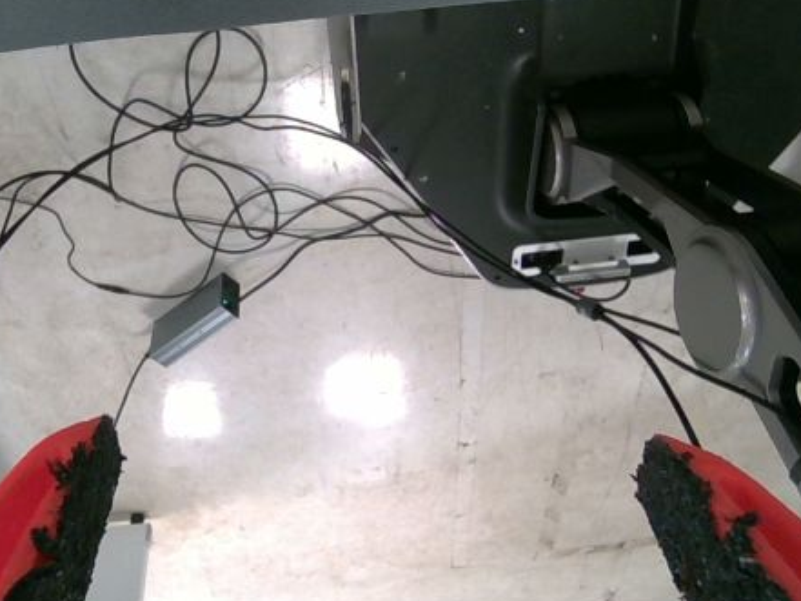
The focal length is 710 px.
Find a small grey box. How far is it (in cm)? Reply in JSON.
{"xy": [204, 313], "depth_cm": 137.9}
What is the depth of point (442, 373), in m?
1.683
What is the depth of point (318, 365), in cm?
164.6
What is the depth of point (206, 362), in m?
1.622
